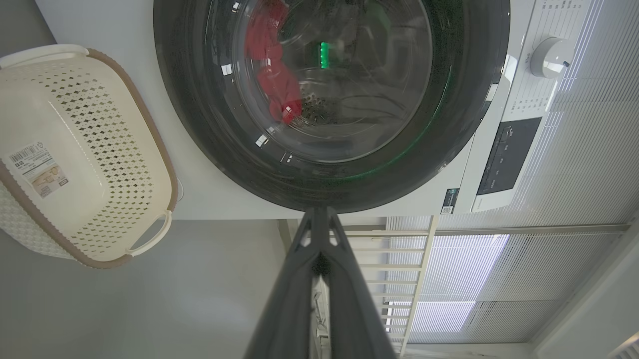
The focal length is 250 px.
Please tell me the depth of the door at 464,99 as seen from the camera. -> 0.34 metres
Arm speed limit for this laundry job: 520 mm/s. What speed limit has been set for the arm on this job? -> The arm's speed limit is 520 mm/s.
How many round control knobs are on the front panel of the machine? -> Just one
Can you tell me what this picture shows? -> A front-loading washing machine with a dark round door and some red fabric visible inside, turned sideways in the view, with cream perforated laundry baskets beside it and a gripper at the edge of the photo.
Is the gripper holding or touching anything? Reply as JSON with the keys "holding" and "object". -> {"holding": false, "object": null}
